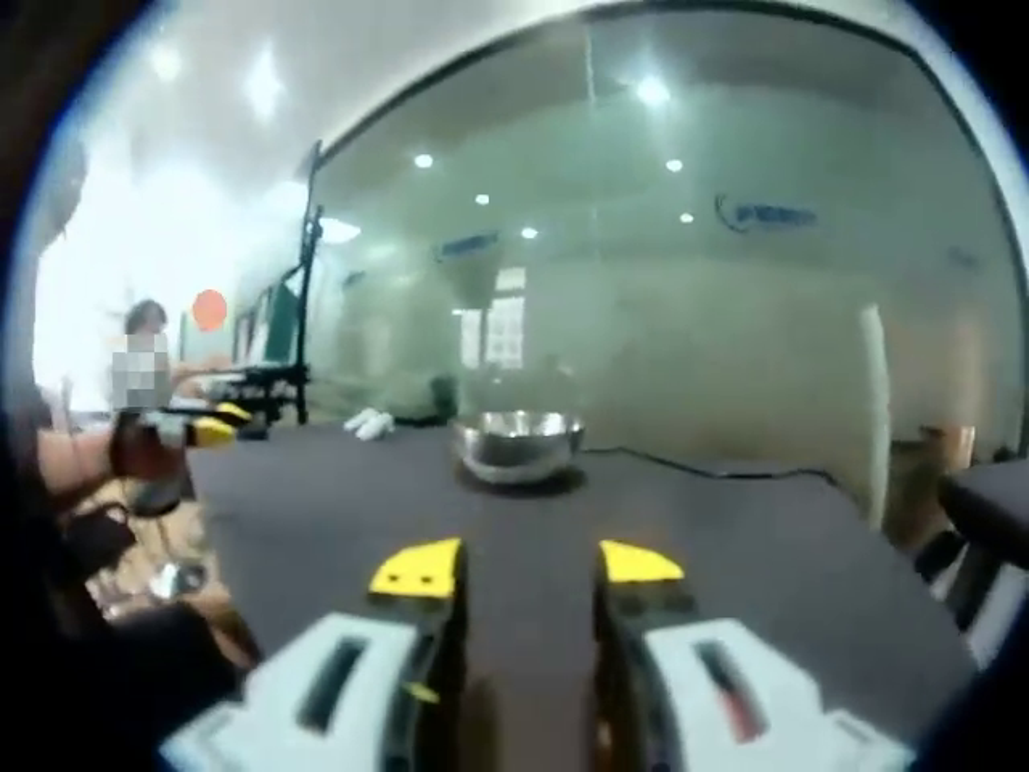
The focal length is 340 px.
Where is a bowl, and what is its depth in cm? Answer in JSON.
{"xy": [516, 444], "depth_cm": 41.6}
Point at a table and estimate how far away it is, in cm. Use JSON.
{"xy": [742, 515], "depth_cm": 34.0}
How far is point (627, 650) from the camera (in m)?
0.051
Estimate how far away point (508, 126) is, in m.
0.846
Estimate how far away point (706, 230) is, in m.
0.607
